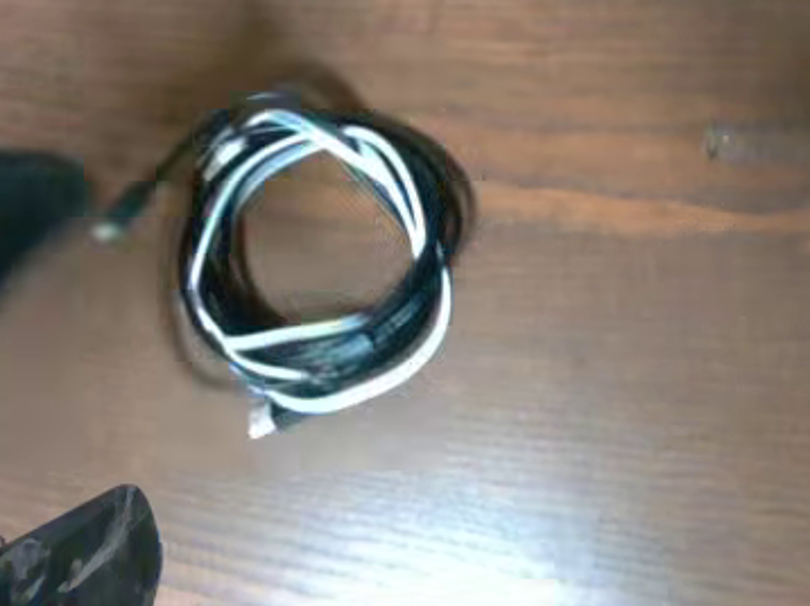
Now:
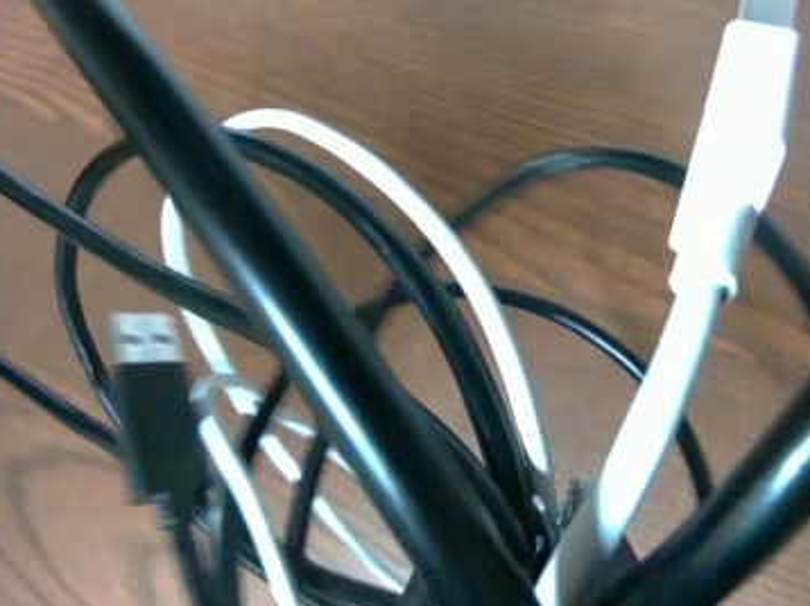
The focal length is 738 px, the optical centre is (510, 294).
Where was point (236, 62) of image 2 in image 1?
out of view
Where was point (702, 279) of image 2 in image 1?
moved
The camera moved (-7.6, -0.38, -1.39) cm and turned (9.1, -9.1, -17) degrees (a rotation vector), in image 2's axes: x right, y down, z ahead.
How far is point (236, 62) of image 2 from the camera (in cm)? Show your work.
In image 1: out of view, so can't triangulate
Depth ≈ 50.0 cm
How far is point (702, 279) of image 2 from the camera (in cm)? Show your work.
In image 1: it moved, so can't triangulate
Depth ≈ 8.9 cm
